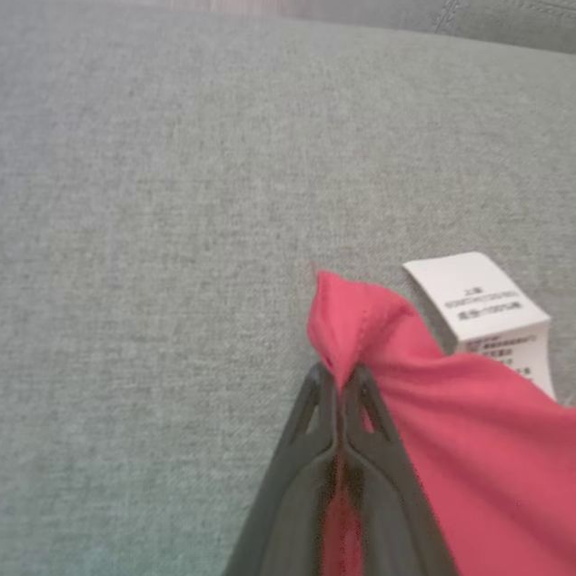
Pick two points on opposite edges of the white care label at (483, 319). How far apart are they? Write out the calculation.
Real size ≈ 5.1 cm
Edge pixels: (421, 259), (552, 385)
Size in the image = √((552 - 421)² + (385 - 259)²) = 182 px
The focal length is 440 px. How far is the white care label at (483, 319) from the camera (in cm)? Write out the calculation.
Depth = focal length × real size / size in the image = 440 × 5.1 / 182 = 12.3 cm
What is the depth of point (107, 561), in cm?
8.9
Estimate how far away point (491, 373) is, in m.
0.114
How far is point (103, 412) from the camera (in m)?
0.101
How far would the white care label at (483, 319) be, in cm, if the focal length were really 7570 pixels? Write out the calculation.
Depth = focal length × real size / size in the image = 7570 × 5.1 / 182 = 212.1 cm
